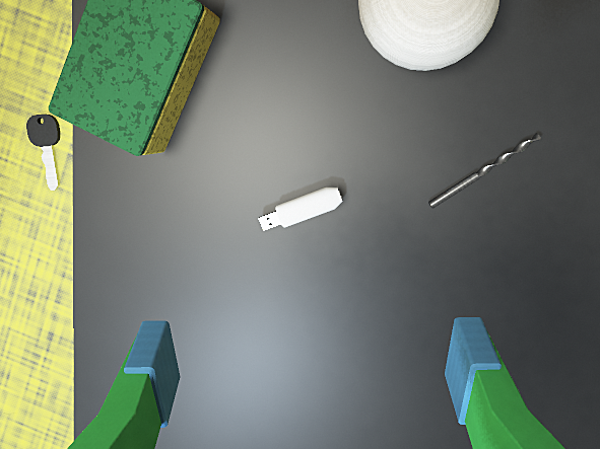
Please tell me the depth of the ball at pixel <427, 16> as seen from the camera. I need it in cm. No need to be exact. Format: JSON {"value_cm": 22}
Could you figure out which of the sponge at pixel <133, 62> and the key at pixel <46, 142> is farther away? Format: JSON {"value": "key"}
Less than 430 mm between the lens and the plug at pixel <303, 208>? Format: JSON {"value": true}
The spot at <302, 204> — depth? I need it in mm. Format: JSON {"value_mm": 298}
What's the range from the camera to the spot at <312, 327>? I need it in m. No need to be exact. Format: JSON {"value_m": 0.32}
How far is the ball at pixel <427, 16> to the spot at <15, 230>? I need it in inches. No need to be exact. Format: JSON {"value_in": 11}
